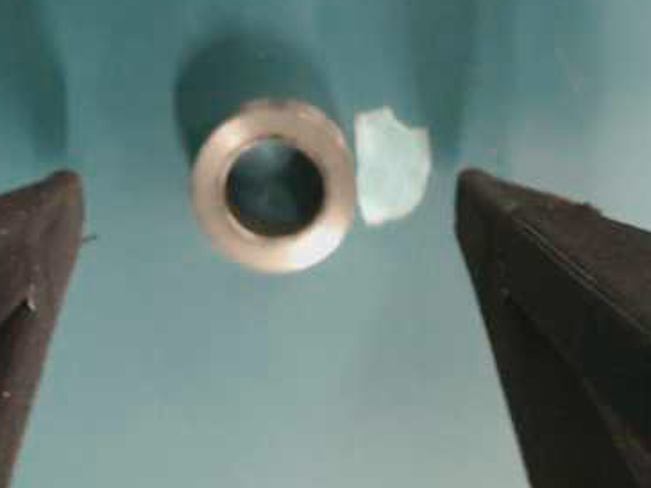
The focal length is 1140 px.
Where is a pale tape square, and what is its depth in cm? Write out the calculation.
Position in the image: (392, 165)
Endpoints: (391, 107), (396, 220)
Size in the image = sqrt((396 - 391)^2 + (220 - 107)^2) = 113 px
Real size ≈ 1.8 cm
Depth = focal length * real size / size in the image = 1140 * 1.8 / 113 = 18.2 cm
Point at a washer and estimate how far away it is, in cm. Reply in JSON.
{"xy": [274, 185], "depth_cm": 17.9}
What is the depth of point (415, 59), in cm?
17.7
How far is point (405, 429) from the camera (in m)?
0.190
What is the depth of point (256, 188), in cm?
18.0
